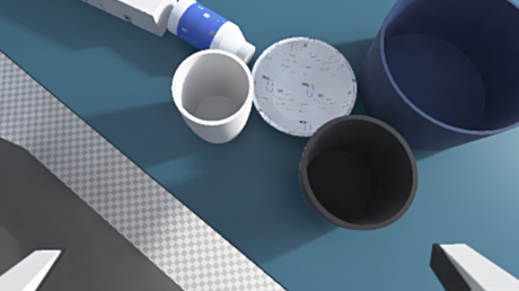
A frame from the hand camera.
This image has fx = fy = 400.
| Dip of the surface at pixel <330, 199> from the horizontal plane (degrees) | 0 |
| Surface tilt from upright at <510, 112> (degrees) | 3 |
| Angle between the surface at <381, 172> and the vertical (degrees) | 9 |
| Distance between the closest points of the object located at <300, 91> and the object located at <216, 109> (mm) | 8 |
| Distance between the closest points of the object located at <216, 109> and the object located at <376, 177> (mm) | 72 |
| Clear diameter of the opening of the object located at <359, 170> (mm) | 110 |
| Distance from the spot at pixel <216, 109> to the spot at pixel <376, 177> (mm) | 221 |
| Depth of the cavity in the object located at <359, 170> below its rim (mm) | 98 |
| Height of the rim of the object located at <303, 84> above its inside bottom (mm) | 30 |
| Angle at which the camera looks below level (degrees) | 76 |
